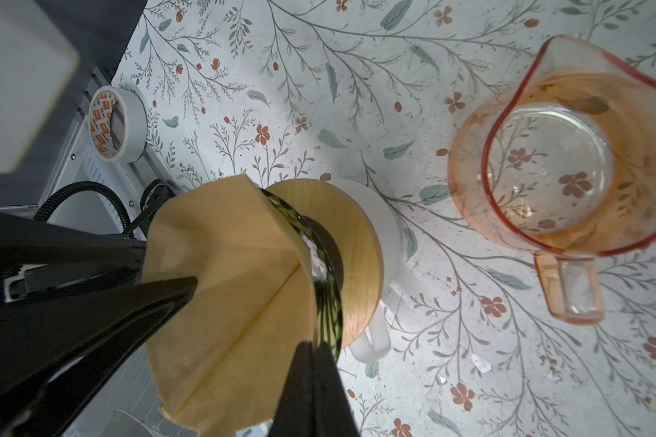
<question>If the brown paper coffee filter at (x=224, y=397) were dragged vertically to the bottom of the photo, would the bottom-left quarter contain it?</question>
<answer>yes</answer>
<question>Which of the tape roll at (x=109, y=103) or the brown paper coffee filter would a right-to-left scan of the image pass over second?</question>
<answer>the tape roll</answer>
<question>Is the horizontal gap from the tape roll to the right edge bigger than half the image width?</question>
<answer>yes</answer>
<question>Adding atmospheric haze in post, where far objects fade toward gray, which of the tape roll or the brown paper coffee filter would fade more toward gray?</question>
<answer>the tape roll</answer>
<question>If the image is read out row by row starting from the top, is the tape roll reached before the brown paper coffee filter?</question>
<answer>yes</answer>
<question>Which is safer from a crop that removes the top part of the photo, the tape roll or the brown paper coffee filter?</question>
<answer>the brown paper coffee filter</answer>
